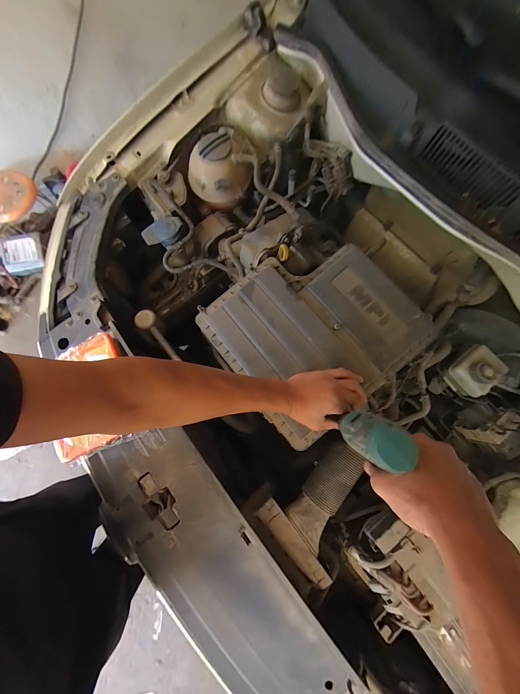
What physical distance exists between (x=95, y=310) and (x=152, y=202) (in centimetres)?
29.5

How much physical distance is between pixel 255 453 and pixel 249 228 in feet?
2.275

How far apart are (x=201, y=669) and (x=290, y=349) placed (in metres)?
1.453

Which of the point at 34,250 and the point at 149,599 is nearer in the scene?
the point at 149,599

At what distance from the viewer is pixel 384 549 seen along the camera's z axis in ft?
1.350

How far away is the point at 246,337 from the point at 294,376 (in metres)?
0.122

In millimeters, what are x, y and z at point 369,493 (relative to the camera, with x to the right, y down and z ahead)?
(269, 358, 596)

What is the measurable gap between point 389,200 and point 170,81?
63.0 centimetres

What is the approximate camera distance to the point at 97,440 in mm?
482

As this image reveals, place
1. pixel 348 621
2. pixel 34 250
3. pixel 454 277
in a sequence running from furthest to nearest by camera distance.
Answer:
pixel 34 250
pixel 454 277
pixel 348 621

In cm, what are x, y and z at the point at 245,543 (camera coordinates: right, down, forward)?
(-2.7, 36.7, 45.5)

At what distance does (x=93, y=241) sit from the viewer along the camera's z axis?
57.0 cm

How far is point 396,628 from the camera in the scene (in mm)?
429

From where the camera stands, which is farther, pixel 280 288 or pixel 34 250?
pixel 34 250

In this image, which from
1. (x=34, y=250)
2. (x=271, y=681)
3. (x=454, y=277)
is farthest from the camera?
(x=34, y=250)

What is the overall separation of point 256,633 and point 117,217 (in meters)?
0.909

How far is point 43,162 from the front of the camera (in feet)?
3.756

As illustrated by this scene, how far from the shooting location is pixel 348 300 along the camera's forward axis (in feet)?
1.528

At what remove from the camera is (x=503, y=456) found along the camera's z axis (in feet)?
1.953

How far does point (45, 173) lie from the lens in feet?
3.896

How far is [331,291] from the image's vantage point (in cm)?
47.5

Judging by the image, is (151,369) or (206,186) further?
(206,186)

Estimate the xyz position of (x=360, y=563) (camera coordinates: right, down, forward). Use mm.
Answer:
(178, 385, 432)
